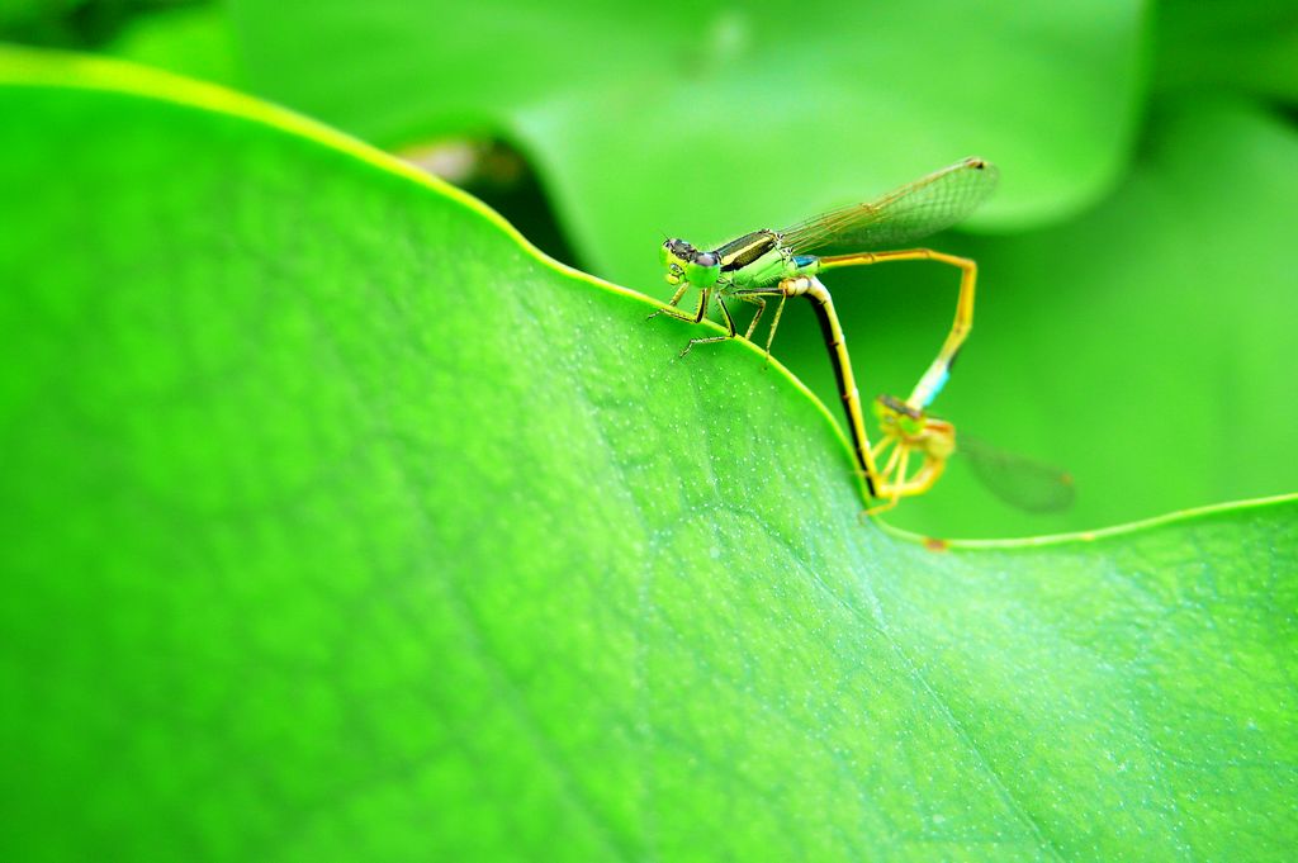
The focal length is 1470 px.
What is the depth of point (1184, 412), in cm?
12.5
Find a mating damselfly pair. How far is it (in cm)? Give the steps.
Position in the image: (799, 279)
Edge pixels: (787, 228), (1032, 505)
Span in the image = sqrt((1032 - 787)^2 + (505 - 228)^2) = 370 px
Real span: about 2.7 cm
Distance from the camera = focal length * real span / span in the image = 1470 * 2.7 / 370 = 10.7 cm
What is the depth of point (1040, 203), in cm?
12.3
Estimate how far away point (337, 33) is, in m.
0.137
